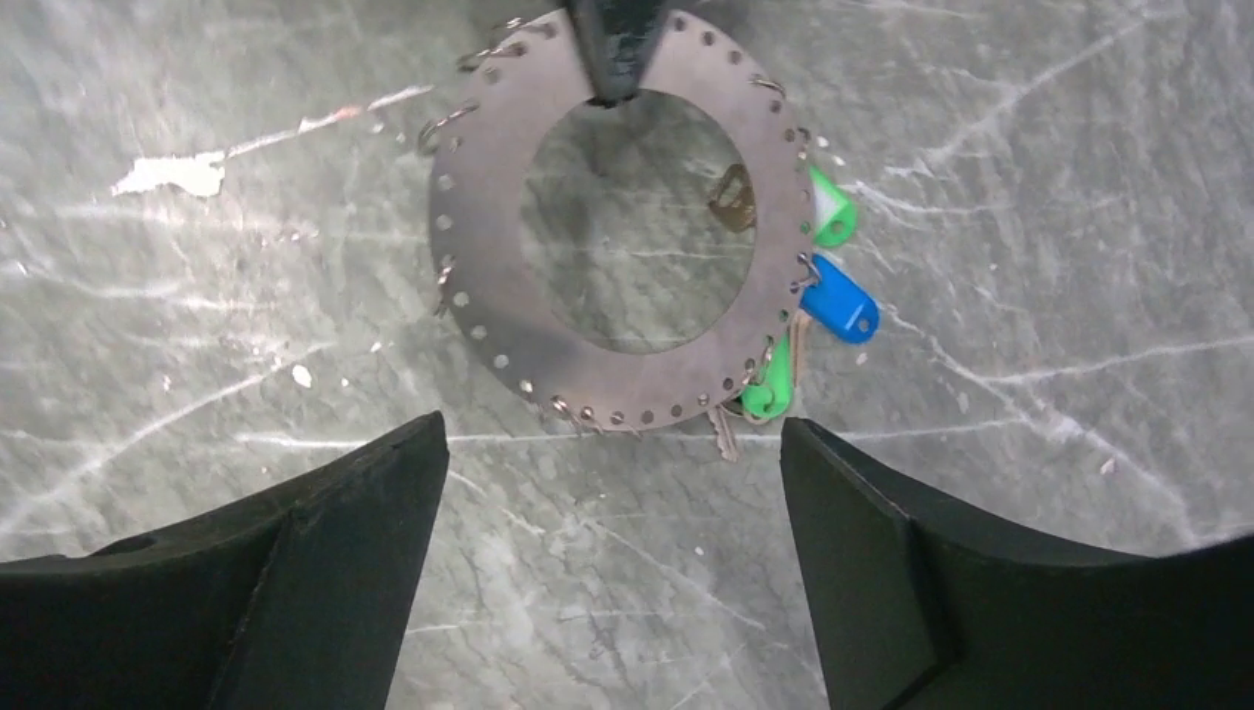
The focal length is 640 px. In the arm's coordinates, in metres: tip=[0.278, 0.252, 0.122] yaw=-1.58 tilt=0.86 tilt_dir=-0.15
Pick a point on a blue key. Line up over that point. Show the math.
Blue key: at (842, 306)
Where the gripper would land: (592, 405)
Gap right in the image ≈ 0.105 m
Gap up in the image ≈ 0.034 m
Image right, in the arm's axes = (cos(yaw), sin(yaw)) = (cos(-1.58), sin(-1.58)) = (-0.009, -1.000)
Image up, in the arm's axes = (-sin(yaw), cos(yaw)) = (1.000, -0.009)
Move = gap right × image right + gap up × image up = 0.105 × (-0.009, -1.000) + 0.034 × (1.000, -0.009) = (0.033, -0.105) m
New position = tip + move = (0.278, 0.252) + (0.033, -0.105) = (0.311, 0.147) m
Length of the move = √(0.033² + (-0.105)²) = 0.110 m
Lined up already (within 0.02 m)? 0.110 ≥ 0.02, so no
